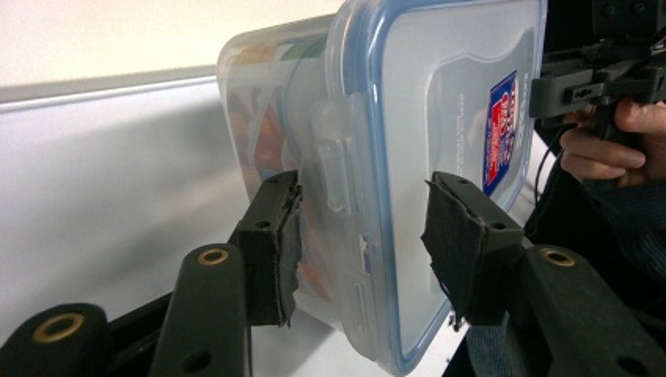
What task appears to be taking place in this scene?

Gripping or handling a lidded plastic box

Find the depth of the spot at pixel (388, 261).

The spot at pixel (388, 261) appears at a camera distance of 0.095 metres.

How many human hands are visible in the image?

One hand

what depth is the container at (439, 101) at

The z-distance from the camera to the container at (439, 101) is 0.124 metres.

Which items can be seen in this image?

A clear plastic box with a lid, black gripper jaws, a person's hand, a black device held by that hand, and a white surface are visible.

